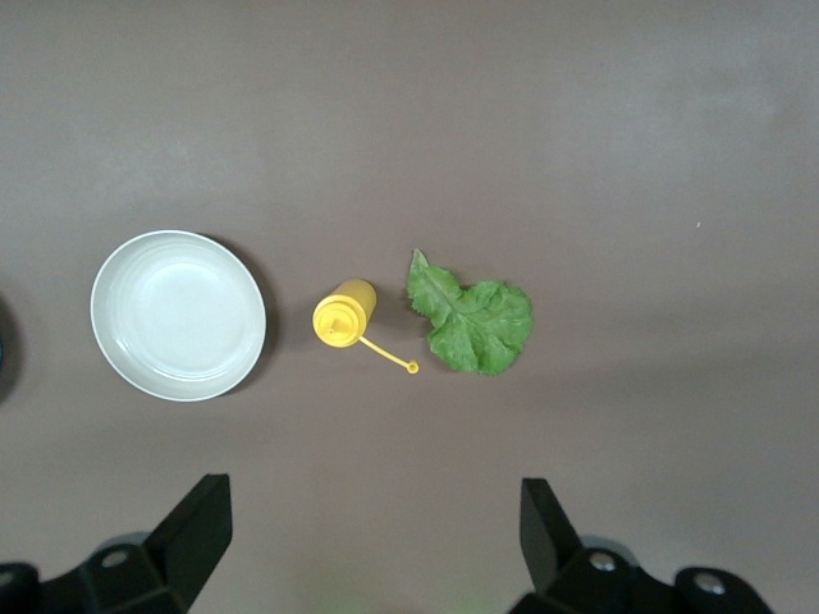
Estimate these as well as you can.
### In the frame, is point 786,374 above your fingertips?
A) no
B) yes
B

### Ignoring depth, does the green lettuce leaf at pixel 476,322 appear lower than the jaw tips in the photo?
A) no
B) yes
A

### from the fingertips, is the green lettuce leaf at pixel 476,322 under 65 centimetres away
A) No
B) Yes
B

